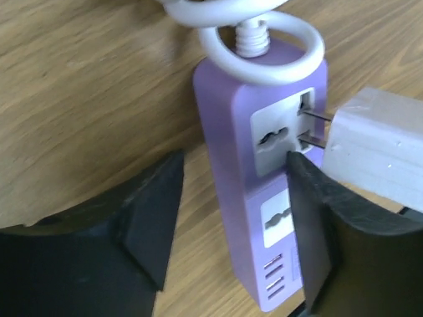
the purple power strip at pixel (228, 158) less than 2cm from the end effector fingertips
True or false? true
